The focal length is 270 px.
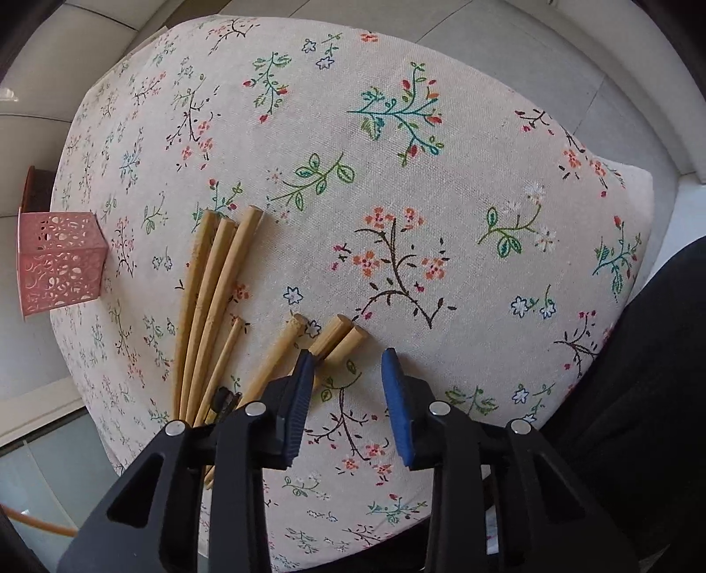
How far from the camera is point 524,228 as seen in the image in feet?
0.320

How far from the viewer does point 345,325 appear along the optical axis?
0.122 meters

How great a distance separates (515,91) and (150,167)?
240 millimetres

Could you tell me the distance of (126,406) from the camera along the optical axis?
21.2 cm

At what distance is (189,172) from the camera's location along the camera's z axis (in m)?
0.139

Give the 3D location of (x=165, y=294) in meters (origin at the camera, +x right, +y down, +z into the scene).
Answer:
(-0.126, 0.002, 0.158)

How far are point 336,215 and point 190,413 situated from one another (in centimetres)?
17.5

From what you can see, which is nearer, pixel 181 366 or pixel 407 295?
pixel 407 295

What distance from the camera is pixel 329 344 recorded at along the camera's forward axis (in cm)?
12.6

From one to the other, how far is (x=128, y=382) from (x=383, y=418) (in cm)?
25.6

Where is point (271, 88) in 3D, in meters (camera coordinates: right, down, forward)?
(-0.043, -0.114, 0.117)

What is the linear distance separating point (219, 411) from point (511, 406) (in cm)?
17.5

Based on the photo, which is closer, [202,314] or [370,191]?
[370,191]

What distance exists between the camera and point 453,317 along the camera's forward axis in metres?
0.112

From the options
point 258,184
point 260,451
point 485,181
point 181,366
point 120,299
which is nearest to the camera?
point 260,451

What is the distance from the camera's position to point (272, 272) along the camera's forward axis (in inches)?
5.20

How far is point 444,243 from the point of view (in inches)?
4.29

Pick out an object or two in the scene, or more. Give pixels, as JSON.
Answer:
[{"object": "pink basket", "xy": [59, 264]}]
